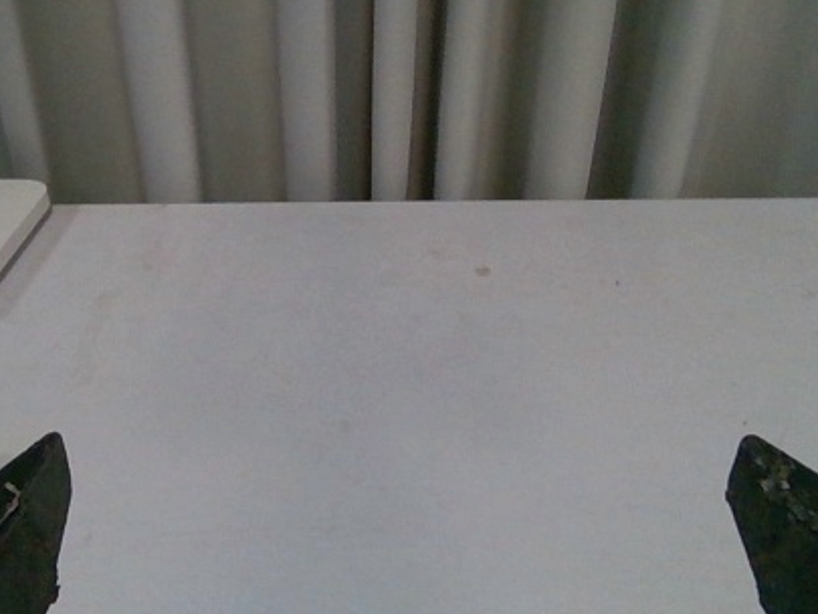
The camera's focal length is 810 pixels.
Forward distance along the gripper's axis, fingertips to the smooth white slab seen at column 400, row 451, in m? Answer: 0.18m
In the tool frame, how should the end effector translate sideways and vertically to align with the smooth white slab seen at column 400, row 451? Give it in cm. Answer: right: 3cm; down: 17cm
